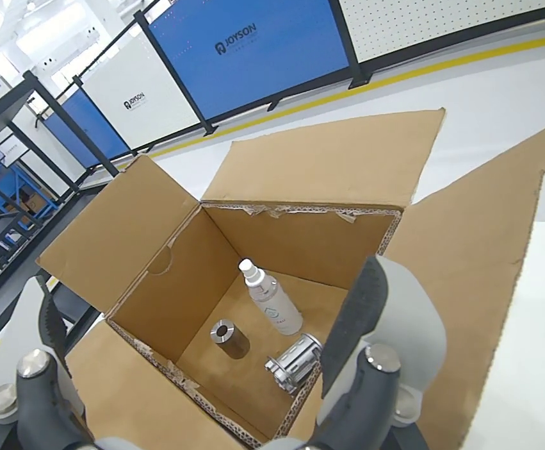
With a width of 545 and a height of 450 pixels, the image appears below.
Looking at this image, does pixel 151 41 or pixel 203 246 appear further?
pixel 151 41

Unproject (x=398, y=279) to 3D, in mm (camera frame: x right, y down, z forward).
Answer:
(34, 16, 92)

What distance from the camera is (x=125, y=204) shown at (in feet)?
1.377

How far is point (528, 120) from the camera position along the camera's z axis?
139.9 centimetres

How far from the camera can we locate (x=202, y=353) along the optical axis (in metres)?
0.470

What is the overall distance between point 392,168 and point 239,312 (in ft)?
1.016

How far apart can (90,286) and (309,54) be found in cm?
236.9

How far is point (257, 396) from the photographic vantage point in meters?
0.385

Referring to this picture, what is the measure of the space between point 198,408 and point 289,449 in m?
0.210

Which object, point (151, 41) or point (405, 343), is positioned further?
point (151, 41)

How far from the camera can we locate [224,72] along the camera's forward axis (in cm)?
255.7

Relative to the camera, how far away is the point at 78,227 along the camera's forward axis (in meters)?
0.376

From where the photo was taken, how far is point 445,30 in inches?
76.77

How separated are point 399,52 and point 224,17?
120.1 centimetres

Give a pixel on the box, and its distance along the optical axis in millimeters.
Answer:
[120,228], 408 millimeters

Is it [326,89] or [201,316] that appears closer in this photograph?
[201,316]

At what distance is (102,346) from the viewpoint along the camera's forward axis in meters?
0.339

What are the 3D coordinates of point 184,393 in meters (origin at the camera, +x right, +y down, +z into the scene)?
(-0.076, 0.148, 0.252)
